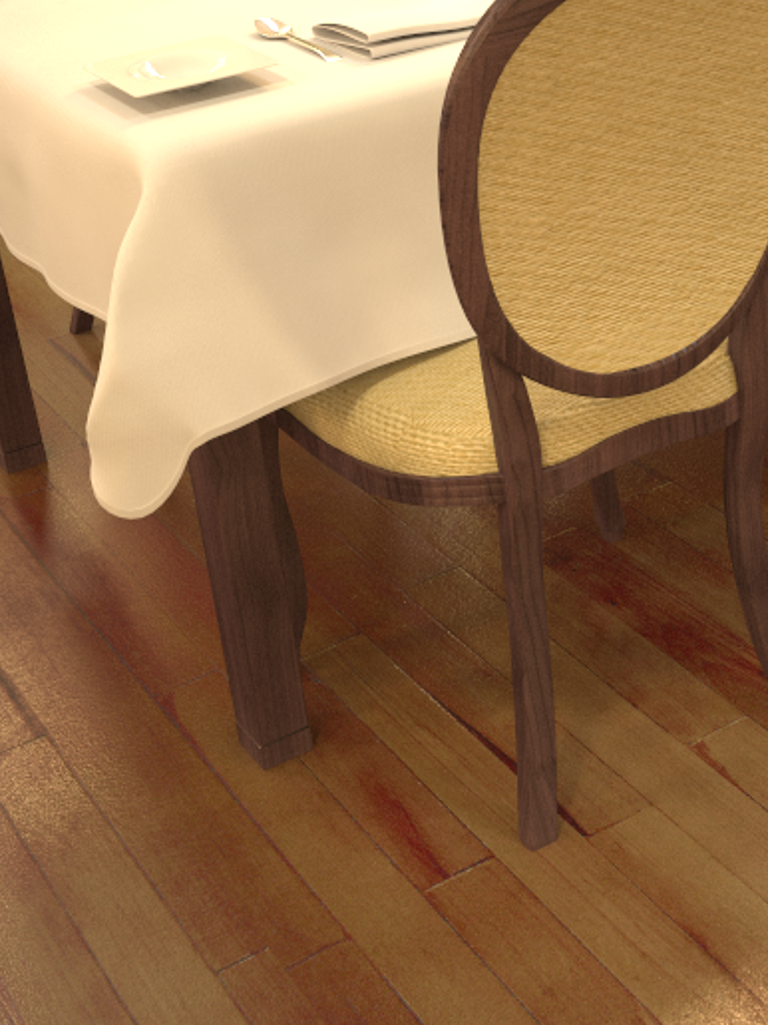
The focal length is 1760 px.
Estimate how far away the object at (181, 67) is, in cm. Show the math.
Edge pixels: (90, 69), (272, 62)
Physical size ≈ 18.9 cm
Apparent size = sqrt((272 - 90)^2 + (69 - 62)^2) = 182 px
Distance from the camera = focal length * physical size / apparent size = 1760 * 18.9 / 182 = 182.8 cm
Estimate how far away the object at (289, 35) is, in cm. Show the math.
Edge pixels: (255, 24), (339, 56)
Physical size ≈ 10.0 cm
Apparent size = sqrt((339 - 255)^2 + (56 - 24)^2) = 90 px
Distance from the camera = focal length * physical size / apparent size = 1760 * 10.0 / 90 = 195.6 cm
